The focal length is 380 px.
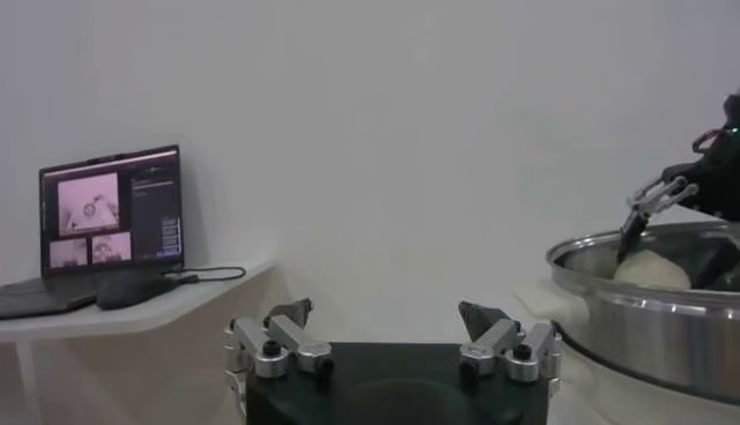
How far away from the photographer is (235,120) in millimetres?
789

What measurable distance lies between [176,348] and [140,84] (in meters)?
0.59

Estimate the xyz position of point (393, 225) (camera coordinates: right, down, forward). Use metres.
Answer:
(0.042, 0.022, 0.733)

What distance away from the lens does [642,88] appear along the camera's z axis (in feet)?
2.06

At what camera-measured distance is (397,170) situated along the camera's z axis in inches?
28.61

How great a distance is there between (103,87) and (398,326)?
837mm

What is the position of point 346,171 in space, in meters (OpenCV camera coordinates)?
(-0.050, -0.084, 0.747)

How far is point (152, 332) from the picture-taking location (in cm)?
85.0

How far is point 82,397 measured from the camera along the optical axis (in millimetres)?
899

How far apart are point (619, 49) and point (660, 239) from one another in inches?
14.20

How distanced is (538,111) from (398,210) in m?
0.31

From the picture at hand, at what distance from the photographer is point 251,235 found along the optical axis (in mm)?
793

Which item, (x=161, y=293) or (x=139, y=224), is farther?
(x=139, y=224)

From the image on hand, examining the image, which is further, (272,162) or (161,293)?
(272,162)

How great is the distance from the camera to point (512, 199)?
2.250 ft

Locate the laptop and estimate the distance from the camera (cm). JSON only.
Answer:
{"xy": [109, 220], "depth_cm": 80.5}

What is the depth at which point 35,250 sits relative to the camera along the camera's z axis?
90.5cm
